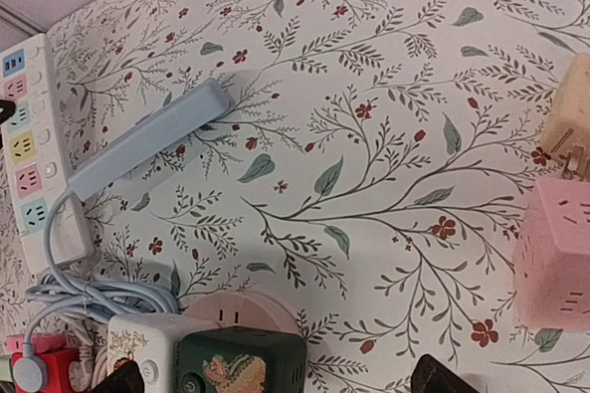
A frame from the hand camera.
> Would moving the gripper left in the camera's view bring it closer to the pink plug cube at (x=551, y=257)?
No.
> With one ping from a sonar on the camera, would it pick up the echo off the pink plug cube at (x=551, y=257) before the one off the round pink socket?
Yes.
> Cutting the print down the middle and keeping only the right piece, would you still have most of the pink plug cube at (x=551, y=257)?
Yes.
